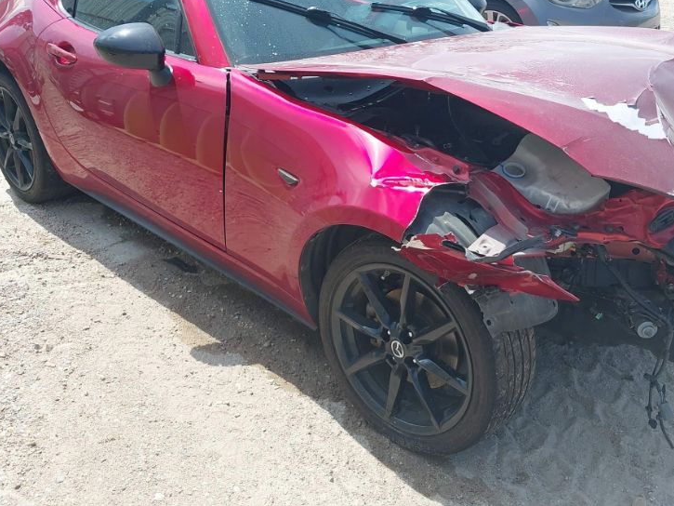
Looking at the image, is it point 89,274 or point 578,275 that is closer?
point 578,275

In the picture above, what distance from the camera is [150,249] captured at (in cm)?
424

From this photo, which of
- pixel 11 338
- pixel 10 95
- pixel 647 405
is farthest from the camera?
pixel 10 95

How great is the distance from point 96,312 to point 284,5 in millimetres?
1655

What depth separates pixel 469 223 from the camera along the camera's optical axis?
234 cm

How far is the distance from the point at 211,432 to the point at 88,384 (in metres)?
0.62

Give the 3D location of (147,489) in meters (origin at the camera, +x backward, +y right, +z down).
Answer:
(-2.70, -0.63, 0.79)

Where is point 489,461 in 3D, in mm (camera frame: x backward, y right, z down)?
(-2751, 538, 733)

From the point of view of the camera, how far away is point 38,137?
4369mm

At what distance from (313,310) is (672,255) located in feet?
4.27

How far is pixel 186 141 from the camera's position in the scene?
10.5 ft

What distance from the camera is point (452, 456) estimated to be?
2.79m

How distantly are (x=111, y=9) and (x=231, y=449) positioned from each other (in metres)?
2.21

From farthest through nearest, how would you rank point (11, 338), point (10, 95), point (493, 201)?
point (10, 95) → point (11, 338) → point (493, 201)

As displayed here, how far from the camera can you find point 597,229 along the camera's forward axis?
7.84 feet

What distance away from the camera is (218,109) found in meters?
3.02

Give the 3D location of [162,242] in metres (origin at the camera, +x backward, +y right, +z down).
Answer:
(-4.31, -0.96, -0.06)

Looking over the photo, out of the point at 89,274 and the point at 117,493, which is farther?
the point at 89,274

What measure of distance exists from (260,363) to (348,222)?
0.97m

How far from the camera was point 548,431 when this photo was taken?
9.39 feet

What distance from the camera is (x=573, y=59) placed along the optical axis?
2.85 m

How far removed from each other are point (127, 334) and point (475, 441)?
170 centimetres

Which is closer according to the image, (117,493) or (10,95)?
(117,493)
